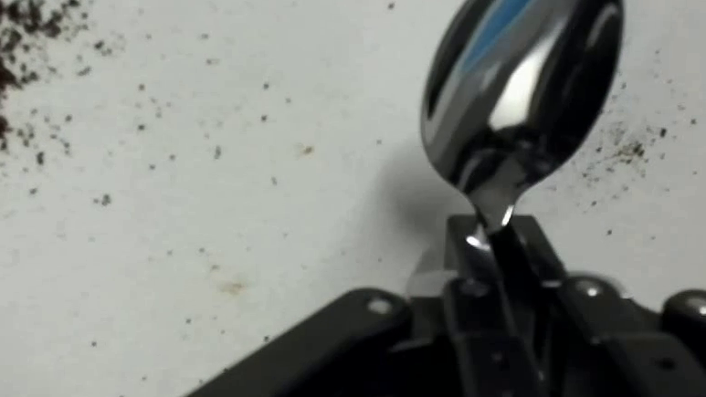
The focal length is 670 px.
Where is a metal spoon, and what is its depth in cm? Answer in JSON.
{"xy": [528, 54], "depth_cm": 14.2}
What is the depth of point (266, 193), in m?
0.165
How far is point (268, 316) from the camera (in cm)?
17.4
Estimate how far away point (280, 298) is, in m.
0.174
